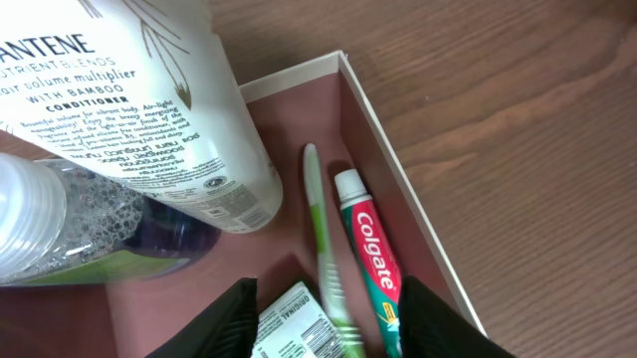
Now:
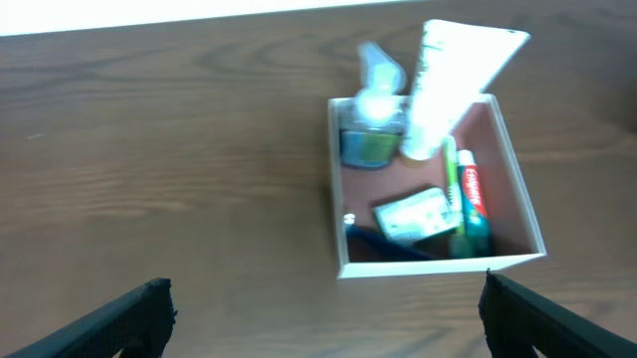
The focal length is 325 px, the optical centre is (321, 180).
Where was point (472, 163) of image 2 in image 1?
[363, 197]
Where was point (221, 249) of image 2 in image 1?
out of view
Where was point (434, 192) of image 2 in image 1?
[295, 299]
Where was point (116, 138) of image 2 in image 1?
out of view
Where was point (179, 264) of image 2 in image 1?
out of view
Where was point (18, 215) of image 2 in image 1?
out of view
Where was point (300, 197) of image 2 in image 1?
out of view
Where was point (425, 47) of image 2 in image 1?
out of view
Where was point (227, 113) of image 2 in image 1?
out of view
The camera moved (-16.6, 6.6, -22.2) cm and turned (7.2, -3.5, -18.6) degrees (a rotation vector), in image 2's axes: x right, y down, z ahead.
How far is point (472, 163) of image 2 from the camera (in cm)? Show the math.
Same point in image 1: (363, 197)
Lens distortion: small
Corrected for the turn = (363, 197) rotated by (-7.2, 3.5, 18.6) degrees = (369, 254)
Disparity in x = 369 - 472 = -103 px
Pixels from centre = 369 - 321 = 48 px
Depth = (focal length · move right - pixels from centre · move ahead) / disparity = (325 · (-16.6) - 48 · (-22.2)) / (-103) = (-5395 - (-1065.6)) / (-103) = -4329.4 / (-103) = 42.0 cm
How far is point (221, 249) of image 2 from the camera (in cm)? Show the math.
Same point in image 1: out of view, so can't triangulate
Depth ≈ 39.2 cm
